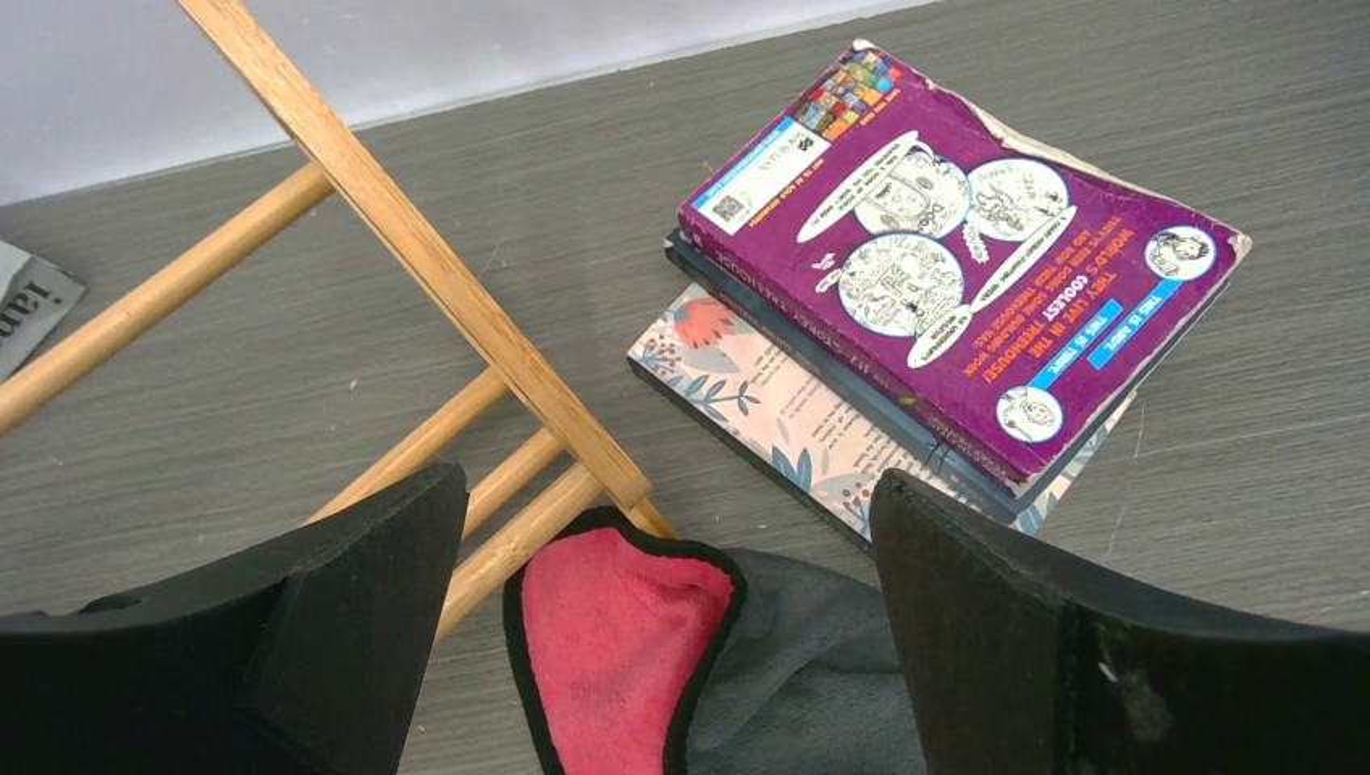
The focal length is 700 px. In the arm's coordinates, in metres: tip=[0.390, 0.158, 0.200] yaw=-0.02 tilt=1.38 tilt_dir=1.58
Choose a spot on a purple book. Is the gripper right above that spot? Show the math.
Purple book: pixel (986, 273)
Spot straight below the gripper: (732, 610)
Offset right in the image ~ 0.113 m
Offset up in the image ~ 0.126 m
Image right, in the arm's axes = (cos(yaw), sin(yaw)) = (cos(-0.02), sin(-0.02)) = (1.000, -0.020)
Image up, in the arm's axes = (-sin(yaw), cos(yaw)) = (0.020, 1.000)
Move = offset right * image right + offset up * image up = 0.113 * (1.000, -0.020) + 0.126 * (0.020, 1.000) = (0.116, 0.124) m
Target = tip + move = (0.390, 0.158) + (0.116, 0.124) = (0.506, 0.282) m
Distance to move = sqrt(0.116**2 + 0.124**2) = 0.170 m
Lined up (within 0.02 m)? 0.170 >= 0.02, so no
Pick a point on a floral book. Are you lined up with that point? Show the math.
Floral book: pixel (706, 359)
Spot straight below the gripper: (732, 610)
Offset right in the image ~ -0.009 m
Offset up in the image ~ 0.125 m
Image right, in the arm's axes = (cos(yaw), sin(yaw)) = (cos(-0.02), sin(-0.02)) = (1.000, -0.020)
Image up, in the arm's axes = (-sin(yaw), cos(yaw)) = (0.020, 1.000)
Move = offset right * image right + offset up * image up = -0.009 * (1.000, -0.020) + 0.125 * (0.020, 1.000) = (-0.006, 0.125) m
Target = tip + move = (0.390, 0.158) + (-0.006, 0.125) = (0.384, 0.283) m
Distance to move = sqrt((-0.006)**2 + 0.125**2) = 0.125 m
Lined up (within 0.02 m)? 0.125 >= 0.02, so no
